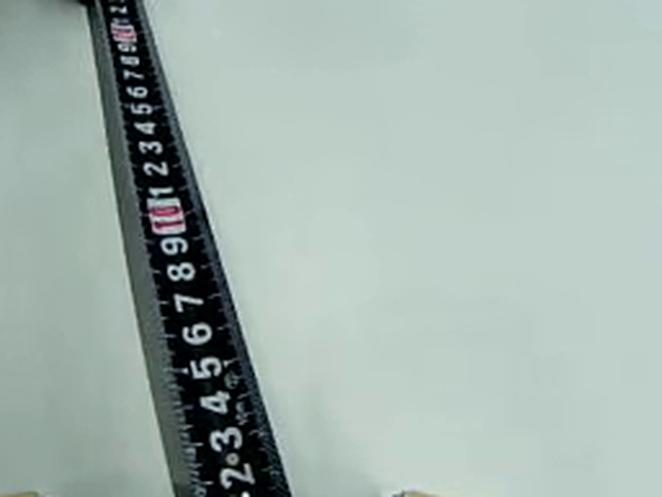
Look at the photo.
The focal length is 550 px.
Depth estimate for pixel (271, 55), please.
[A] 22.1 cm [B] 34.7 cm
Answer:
[A]
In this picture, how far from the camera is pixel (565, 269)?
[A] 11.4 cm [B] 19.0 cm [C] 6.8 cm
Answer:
[B]
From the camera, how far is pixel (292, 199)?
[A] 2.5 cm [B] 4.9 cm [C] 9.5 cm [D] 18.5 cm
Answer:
[D]
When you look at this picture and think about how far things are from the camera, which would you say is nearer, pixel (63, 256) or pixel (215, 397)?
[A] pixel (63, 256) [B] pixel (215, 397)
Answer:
[B]
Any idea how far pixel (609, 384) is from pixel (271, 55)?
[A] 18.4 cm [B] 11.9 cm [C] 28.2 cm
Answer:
[A]
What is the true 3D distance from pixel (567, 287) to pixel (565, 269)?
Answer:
0.7 cm
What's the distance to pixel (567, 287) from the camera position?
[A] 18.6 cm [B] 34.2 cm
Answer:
[A]
